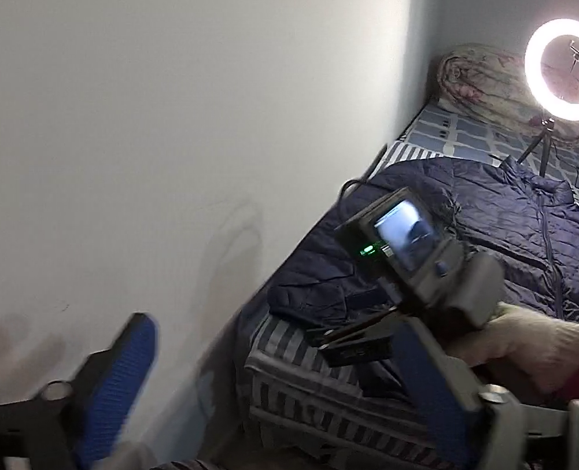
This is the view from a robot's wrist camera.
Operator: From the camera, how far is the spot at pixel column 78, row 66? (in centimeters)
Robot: 14.5
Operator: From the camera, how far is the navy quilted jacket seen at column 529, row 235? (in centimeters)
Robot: 56.4
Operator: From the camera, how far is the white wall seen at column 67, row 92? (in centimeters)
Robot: 14.7
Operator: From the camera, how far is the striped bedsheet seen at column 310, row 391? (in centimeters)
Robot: 36.1
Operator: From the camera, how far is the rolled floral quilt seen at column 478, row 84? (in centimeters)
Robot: 119.2
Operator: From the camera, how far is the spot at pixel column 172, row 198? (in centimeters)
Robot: 25.6
